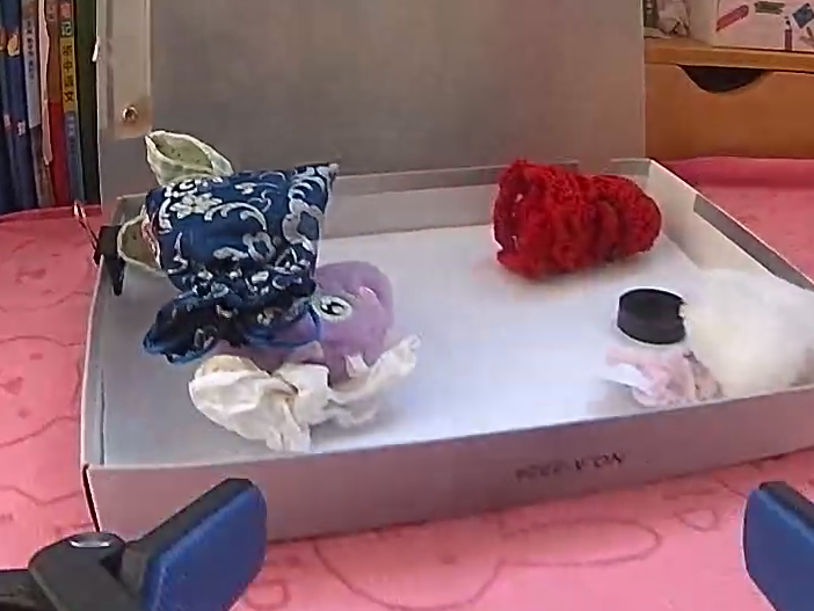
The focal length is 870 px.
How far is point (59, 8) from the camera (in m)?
0.411
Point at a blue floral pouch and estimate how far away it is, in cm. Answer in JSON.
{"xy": [242, 260], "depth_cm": 28.9}
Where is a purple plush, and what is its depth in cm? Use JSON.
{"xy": [358, 318], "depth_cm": 31.5}
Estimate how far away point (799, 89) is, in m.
0.587
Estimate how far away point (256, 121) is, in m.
0.455
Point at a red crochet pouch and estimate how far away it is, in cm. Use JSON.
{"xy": [573, 219], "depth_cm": 40.8}
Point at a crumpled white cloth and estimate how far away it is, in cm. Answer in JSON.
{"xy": [289, 393], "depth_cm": 27.6}
